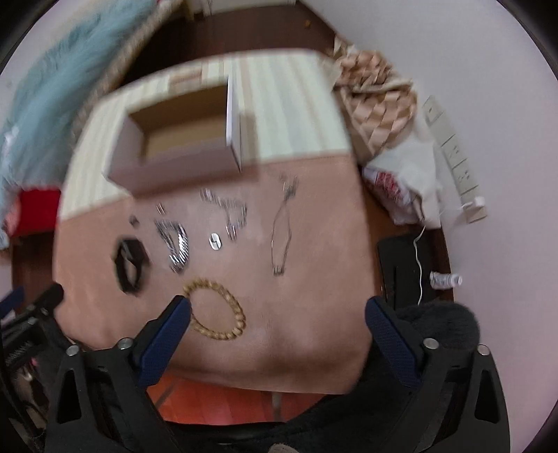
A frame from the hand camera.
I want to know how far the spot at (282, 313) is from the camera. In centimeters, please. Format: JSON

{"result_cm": 23.3}

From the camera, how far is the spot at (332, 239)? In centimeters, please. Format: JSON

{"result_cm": 25.0}

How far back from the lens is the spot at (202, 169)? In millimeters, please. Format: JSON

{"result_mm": 244}

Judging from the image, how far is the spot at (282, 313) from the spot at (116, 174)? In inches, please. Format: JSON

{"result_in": 10.3}

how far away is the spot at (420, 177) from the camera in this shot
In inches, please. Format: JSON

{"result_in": 19.9}

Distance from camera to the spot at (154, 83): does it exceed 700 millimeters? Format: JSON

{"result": false}

